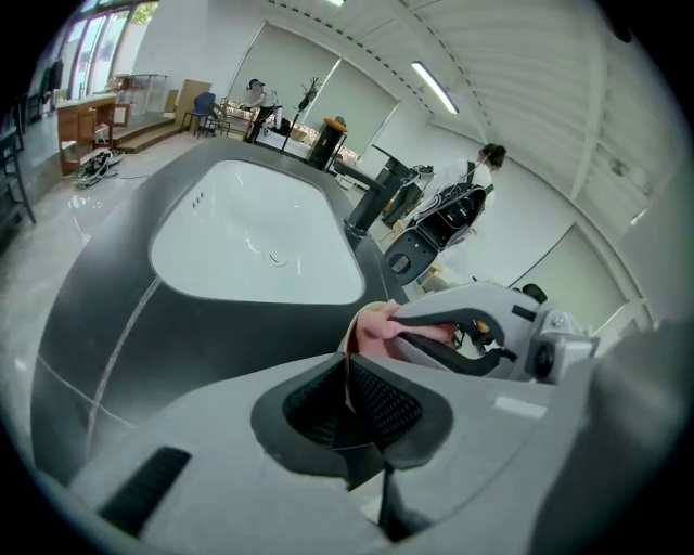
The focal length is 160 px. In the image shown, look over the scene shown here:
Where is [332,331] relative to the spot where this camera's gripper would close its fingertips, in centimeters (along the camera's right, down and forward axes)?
(-2.2, 1.1, 6.0)

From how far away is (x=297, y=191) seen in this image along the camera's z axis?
44.9cm

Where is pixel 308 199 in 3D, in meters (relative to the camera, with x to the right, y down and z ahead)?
(-0.110, -0.214, 0.456)

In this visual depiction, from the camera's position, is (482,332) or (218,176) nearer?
(218,176)

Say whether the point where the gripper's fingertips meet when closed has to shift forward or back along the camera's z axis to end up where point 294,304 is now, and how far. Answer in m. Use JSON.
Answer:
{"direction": "forward", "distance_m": 0.057}

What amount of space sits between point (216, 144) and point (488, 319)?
0.667 metres

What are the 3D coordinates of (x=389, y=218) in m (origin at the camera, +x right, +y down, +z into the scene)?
(0.934, -1.134, 3.303)

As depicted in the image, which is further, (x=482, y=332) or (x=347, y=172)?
(x=482, y=332)

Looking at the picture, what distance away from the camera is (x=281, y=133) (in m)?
2.628

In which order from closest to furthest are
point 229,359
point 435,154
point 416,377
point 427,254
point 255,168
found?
point 416,377 → point 229,359 → point 255,168 → point 427,254 → point 435,154

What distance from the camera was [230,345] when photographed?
0.108m

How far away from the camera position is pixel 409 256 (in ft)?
3.712

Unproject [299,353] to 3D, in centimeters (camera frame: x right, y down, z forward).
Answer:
(-4.1, 7.4, 13.5)

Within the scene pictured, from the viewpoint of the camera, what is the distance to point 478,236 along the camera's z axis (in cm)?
238.1

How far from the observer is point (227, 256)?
293 mm

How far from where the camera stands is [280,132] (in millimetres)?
2603

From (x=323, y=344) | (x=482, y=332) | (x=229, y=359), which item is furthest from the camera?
(x=482, y=332)

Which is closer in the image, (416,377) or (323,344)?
(416,377)

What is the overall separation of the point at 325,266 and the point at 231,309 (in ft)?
0.728

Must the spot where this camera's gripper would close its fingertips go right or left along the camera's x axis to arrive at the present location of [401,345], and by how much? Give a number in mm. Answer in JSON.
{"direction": "right", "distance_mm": 39}

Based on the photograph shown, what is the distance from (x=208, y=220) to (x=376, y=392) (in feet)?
1.232

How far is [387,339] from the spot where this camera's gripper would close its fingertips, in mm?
40

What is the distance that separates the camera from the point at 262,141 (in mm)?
2570

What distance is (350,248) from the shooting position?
0.317m

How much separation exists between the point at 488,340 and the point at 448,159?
365.6 cm

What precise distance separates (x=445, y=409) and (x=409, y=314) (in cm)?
9.1

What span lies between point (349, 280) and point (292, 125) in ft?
12.737
